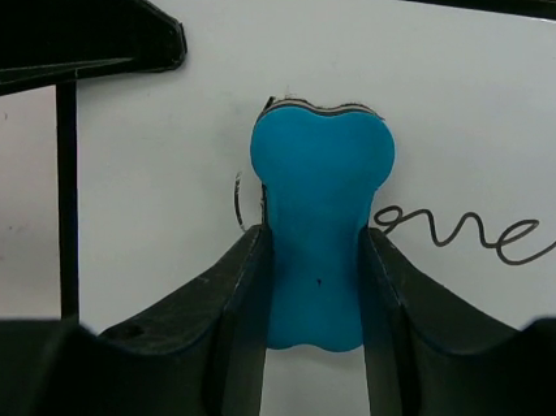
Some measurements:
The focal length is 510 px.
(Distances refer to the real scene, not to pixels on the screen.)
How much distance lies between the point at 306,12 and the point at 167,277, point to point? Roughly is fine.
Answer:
I'd say 90 mm.
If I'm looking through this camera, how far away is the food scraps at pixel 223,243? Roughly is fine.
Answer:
No food scraps in view, so I can't say.
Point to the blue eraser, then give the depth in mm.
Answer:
322,181, 138 mm
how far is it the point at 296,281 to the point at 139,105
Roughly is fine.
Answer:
They're about 68 mm apart.
